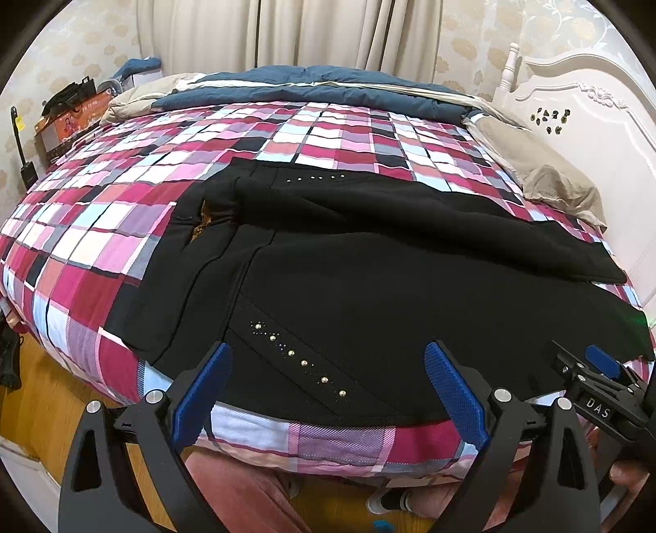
How big is the depth gap between point (x=410, y=95) and point (x=445, y=386)? (Unit: centimetres)
64.1cm.
does the camera sit more than 80cm from point (x=156, y=163)
Return a boolean.
False
Find the distance between point (x=299, y=348) and the camera. (Unit: centimetres)
17.7cm.
Hey, which is nearer the camera, point (x=294, y=156) or point (x=376, y=383)?
Point (x=376, y=383).
In this photo, does point (x=340, y=104) lie less than 60cm from the point the shot was taken from? Return a boolean.
False
